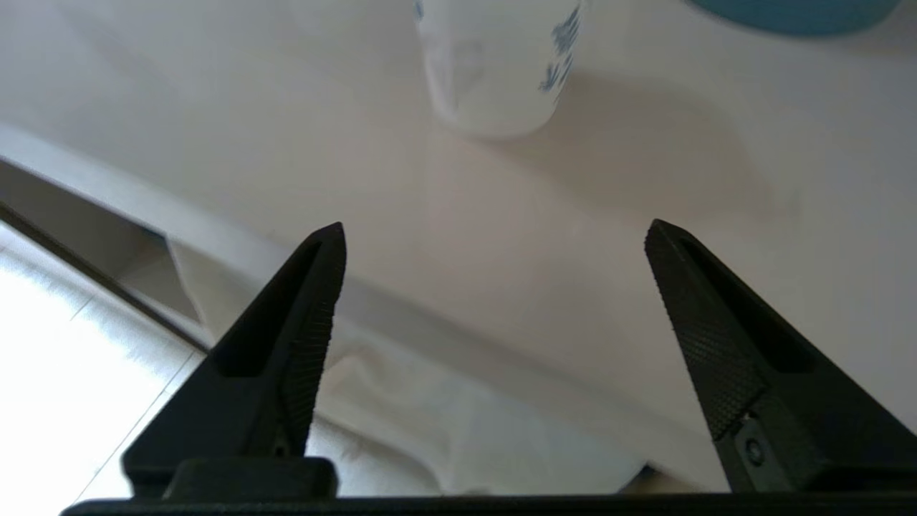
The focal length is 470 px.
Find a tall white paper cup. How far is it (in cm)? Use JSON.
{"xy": [498, 41], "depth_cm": 14.4}
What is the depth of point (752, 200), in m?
0.182
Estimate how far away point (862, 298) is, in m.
0.160
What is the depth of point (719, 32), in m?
0.238
